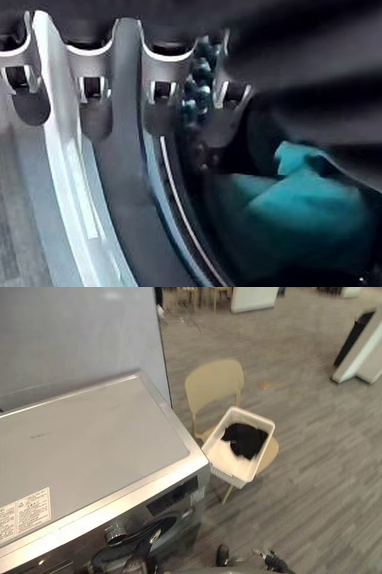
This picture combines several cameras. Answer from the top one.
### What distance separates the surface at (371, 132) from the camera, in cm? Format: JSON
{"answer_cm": 7}

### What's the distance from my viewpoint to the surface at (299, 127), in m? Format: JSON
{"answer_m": 0.08}

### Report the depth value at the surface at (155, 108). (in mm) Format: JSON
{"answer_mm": 161}

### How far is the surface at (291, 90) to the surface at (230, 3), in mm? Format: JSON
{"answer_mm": 19}

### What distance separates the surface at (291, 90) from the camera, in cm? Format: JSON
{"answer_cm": 7}

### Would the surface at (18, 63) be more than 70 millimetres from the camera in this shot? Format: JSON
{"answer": true}

